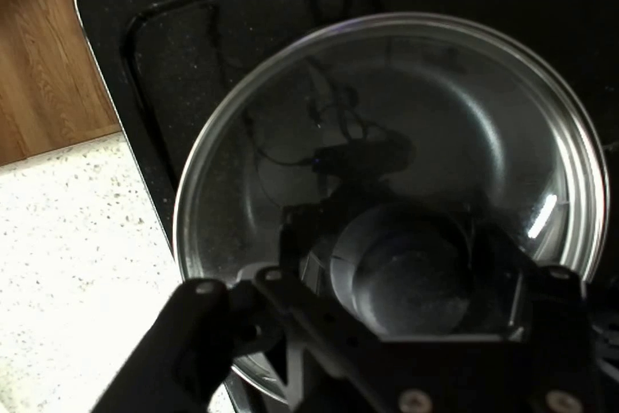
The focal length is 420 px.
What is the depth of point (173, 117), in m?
0.275
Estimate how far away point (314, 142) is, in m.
0.254
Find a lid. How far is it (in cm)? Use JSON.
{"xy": [404, 105], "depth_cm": 24.5}
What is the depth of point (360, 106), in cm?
24.6
